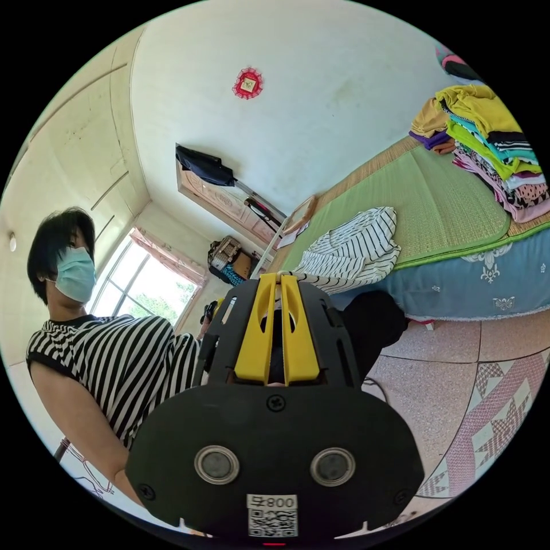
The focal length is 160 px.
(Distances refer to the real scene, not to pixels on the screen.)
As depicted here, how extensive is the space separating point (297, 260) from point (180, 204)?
3224 millimetres

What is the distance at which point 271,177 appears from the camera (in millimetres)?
1582

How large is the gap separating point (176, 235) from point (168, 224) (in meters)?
0.40

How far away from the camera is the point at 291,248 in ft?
4.56

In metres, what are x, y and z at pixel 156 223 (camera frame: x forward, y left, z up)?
(3.289, 3.101, 1.413)

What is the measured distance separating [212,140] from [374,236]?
1.96 metres

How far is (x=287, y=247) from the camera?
1.51m

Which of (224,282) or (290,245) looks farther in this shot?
(224,282)

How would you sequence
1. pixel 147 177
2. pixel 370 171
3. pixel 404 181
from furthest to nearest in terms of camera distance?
pixel 147 177 → pixel 370 171 → pixel 404 181

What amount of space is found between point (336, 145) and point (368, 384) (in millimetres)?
1738

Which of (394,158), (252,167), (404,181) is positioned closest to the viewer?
(404,181)

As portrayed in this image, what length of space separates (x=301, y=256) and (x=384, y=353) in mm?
828

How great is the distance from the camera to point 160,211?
335.3cm

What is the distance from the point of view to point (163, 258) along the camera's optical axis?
3.24 m

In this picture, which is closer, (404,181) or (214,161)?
(404,181)

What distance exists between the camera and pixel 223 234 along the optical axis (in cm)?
324.2

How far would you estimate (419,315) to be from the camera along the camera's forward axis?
1.500ft

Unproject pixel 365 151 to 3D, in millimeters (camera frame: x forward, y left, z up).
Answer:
(922, -700, 1005)

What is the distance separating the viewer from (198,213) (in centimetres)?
295.2

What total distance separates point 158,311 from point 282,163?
405.6cm

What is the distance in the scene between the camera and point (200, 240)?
3722mm

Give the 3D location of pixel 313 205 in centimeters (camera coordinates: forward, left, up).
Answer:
(148.3, -35.7, 72.0)

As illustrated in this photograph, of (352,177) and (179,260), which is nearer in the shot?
(352,177)
